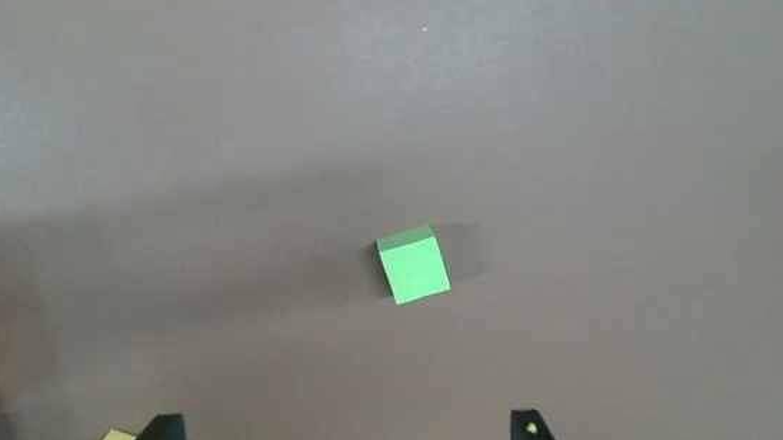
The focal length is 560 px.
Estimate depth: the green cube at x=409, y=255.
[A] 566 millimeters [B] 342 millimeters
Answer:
A
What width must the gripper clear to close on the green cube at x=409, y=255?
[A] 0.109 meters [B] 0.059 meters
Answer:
B
